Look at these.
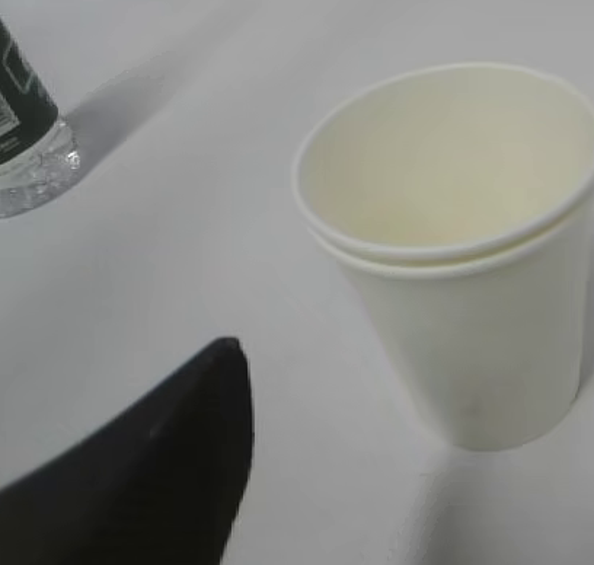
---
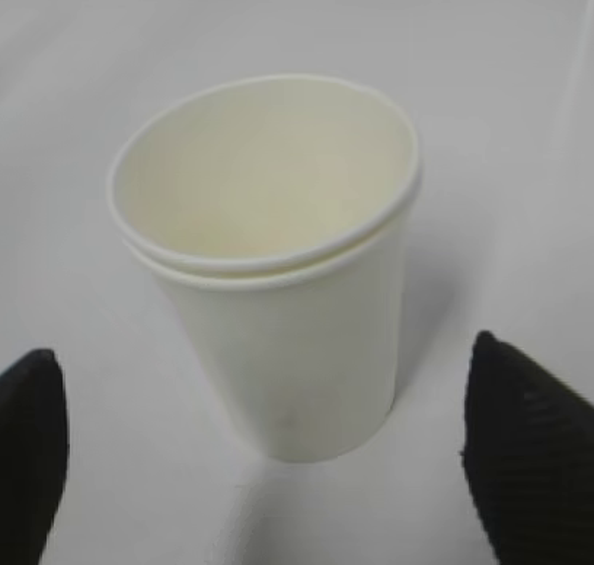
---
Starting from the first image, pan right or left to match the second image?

right

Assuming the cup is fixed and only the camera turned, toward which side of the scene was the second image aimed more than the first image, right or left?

right

